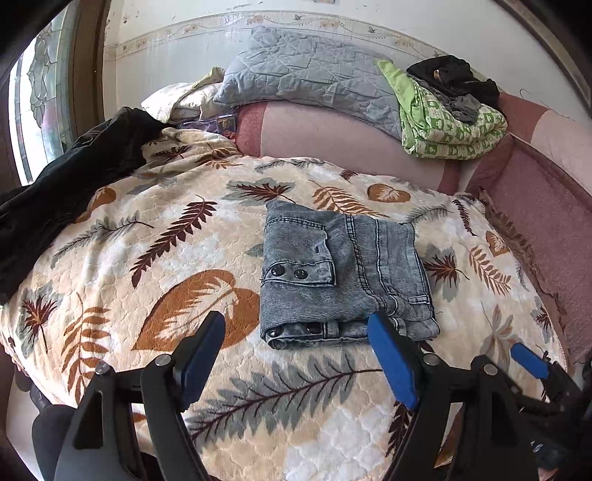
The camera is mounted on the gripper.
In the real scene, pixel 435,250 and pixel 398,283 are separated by 20.0 centimetres, point to point.
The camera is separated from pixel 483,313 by 27.9 centimetres.
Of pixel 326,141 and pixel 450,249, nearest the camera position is pixel 450,249.
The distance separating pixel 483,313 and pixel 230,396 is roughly 39.9 centimetres.
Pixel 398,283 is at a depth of 26.8 centimetres.
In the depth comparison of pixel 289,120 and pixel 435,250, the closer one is pixel 435,250.
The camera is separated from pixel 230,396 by 17.7 centimetres.
